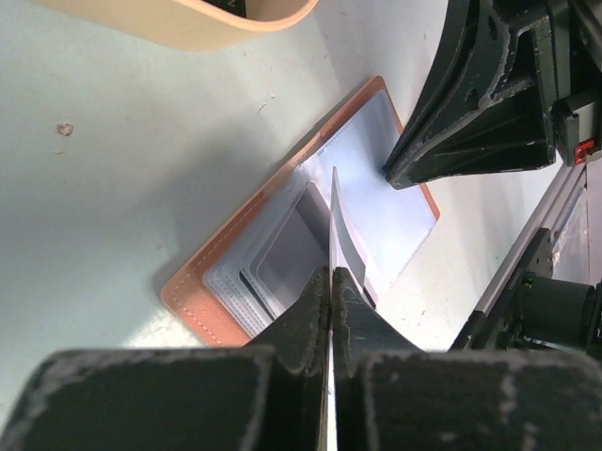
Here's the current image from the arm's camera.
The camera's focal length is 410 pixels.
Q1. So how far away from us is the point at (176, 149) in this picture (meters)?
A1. ~0.15 meters

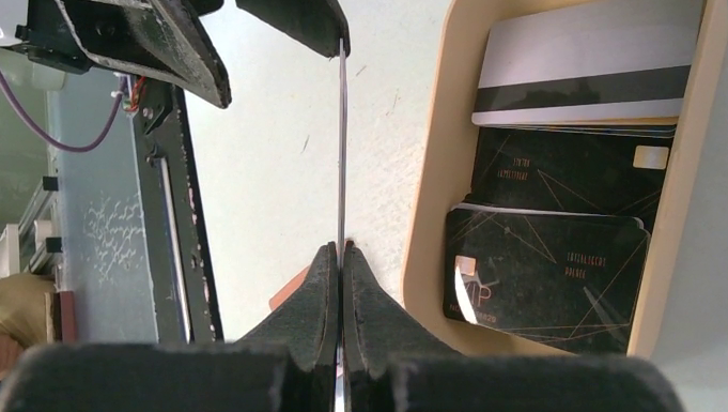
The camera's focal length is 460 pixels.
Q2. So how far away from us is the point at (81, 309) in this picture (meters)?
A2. ~0.71 meters

